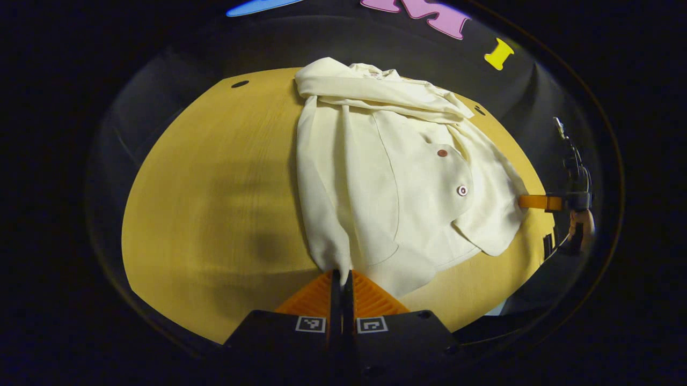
How far away does the surface at (238, 131) sit from the point where this was shot? Tell me briefly.

Estimated at 21.6cm.

Estimate the distance between the camera and the surface at (306, 138). Tell me briefly.

Somewhere near 20.1cm.

does the camera sit more than 37cm from the surface at (440, 210)

No.

Can you tell how far the surface at (355, 248) is from the camera? Answer in a sentence.

I'd estimate 15.1cm.

The surface at (328, 110) — depth? Answer in a sentence.

The camera is 24.3cm from the surface at (328, 110).

When you look at this picture and think about how far things are from the camera, which would you say is nearer, the surface at (337, 324) or the surface at (264, 206)? Answer in a sentence.

It's the surface at (337, 324).

